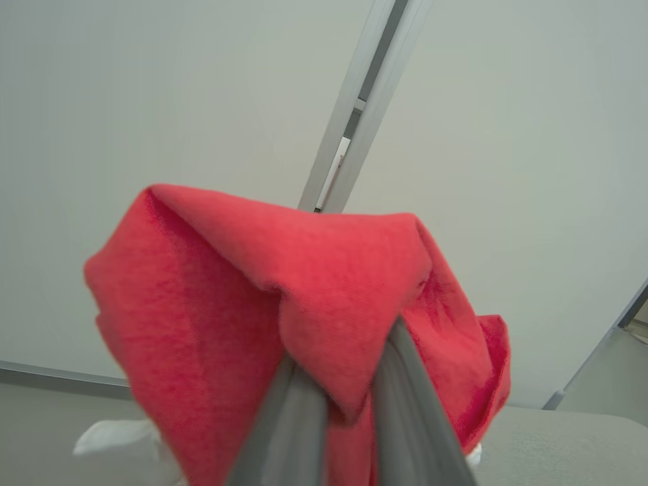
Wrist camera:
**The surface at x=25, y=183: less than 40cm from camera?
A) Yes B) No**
B) No

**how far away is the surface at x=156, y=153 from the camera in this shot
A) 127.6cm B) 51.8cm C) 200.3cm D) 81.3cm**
B) 51.8cm

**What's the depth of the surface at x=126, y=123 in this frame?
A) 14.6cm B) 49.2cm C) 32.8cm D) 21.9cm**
B) 49.2cm

